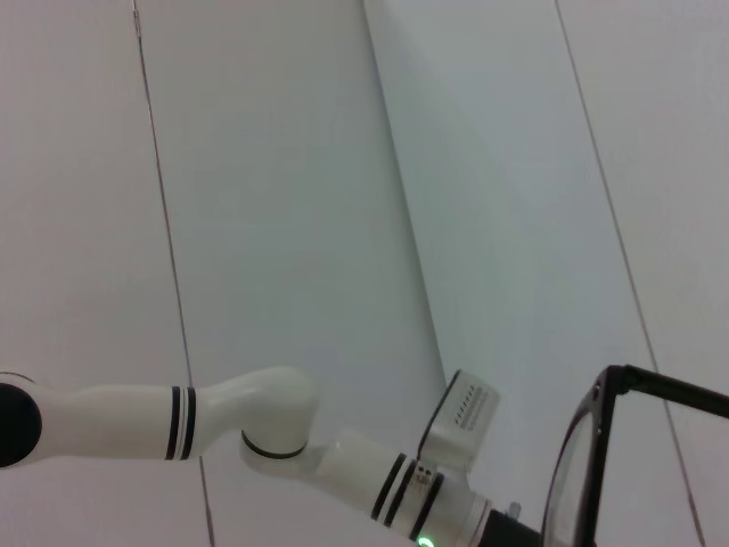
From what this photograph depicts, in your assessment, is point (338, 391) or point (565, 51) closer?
point (565, 51)

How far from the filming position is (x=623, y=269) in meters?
0.76

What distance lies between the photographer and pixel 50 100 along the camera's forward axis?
910mm

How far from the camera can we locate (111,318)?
0.89 metres

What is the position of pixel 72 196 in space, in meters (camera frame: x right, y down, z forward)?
(-0.387, -0.103, 0.898)

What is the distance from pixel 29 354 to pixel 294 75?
1.811 ft

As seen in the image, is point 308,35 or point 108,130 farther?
point 308,35

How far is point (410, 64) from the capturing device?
111.1 cm

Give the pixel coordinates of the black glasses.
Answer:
(592, 456)

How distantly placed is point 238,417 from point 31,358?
16.59 inches

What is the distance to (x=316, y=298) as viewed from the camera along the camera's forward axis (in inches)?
40.21

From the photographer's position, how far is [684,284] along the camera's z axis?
0.69m

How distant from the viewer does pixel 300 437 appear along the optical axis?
569 millimetres

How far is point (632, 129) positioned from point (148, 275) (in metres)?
0.62

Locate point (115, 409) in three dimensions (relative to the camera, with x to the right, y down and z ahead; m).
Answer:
(-0.189, 0.098, 0.512)

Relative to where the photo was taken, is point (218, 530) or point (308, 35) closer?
point (218, 530)

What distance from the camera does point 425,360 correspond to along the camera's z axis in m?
1.08

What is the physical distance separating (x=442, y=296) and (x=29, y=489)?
61.6 centimetres
